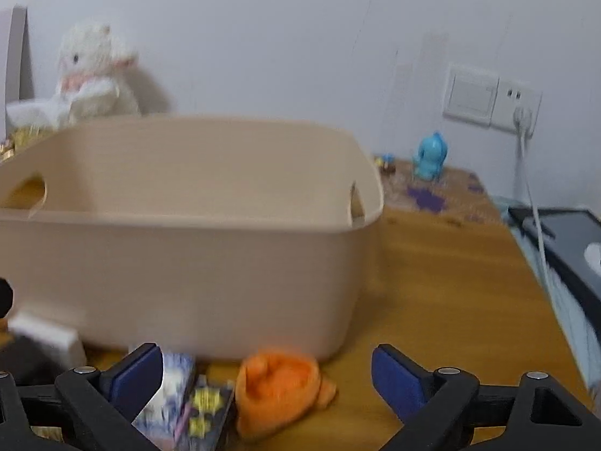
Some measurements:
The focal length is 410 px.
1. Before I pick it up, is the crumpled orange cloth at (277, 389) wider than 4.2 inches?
No.
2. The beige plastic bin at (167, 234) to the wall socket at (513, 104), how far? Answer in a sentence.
The distance is about 24.3 inches.
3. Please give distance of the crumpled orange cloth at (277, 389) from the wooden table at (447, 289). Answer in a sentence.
It's about 8.2 inches.
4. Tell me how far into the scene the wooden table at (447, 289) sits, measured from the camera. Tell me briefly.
Estimated at 13.9 inches.
